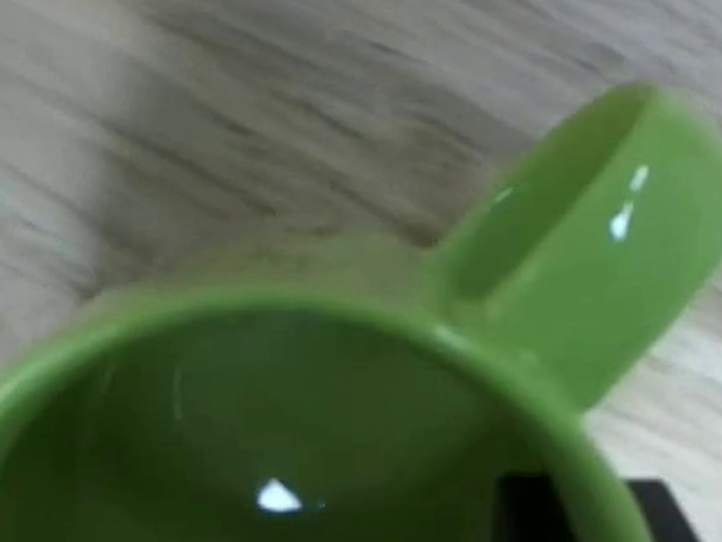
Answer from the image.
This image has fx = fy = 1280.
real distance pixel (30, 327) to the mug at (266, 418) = 4.9 centimeters.
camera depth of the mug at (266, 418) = 22.2 centimeters.
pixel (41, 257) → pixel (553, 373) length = 11.5 centimeters.
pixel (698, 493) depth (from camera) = 24.4 centimeters.
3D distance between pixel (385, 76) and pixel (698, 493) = 9.9 centimeters.
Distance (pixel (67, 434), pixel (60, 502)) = 1.1 centimeters.
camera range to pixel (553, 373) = 15.5 centimeters.
